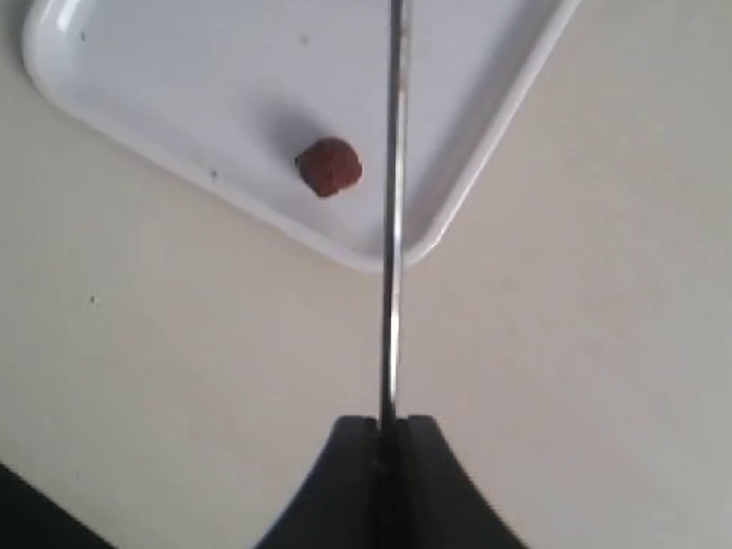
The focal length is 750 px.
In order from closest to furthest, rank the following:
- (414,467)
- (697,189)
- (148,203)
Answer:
1. (414,467)
2. (697,189)
3. (148,203)

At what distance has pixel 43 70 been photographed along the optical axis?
0.319 metres

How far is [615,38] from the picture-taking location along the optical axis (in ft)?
0.991

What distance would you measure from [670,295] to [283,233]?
164mm

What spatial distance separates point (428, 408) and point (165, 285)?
126 mm

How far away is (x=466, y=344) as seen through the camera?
0.320m

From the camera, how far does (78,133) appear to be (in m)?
0.325

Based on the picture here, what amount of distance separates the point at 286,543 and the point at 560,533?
0.274 meters

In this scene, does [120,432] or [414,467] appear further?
[120,432]

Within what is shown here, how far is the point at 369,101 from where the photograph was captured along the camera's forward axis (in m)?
0.312

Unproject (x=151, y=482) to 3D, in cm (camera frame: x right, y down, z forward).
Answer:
(-9.5, 9.3, 33.8)

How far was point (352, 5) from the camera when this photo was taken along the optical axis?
12.15 inches

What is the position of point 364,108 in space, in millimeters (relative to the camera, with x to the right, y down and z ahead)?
(-1, -69, 312)

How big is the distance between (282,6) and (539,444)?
21.4 centimetres

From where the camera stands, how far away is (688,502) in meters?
0.319

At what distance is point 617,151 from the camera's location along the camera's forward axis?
1.004ft

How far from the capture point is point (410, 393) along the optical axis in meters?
0.324

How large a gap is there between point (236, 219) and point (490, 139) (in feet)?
0.369

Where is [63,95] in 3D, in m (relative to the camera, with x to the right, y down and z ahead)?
(-0.128, -0.076, 0.321)

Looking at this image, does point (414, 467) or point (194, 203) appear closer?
point (414, 467)

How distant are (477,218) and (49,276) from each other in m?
0.187

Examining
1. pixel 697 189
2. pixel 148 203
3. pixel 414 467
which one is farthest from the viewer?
pixel 148 203

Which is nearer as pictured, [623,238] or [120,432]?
[623,238]
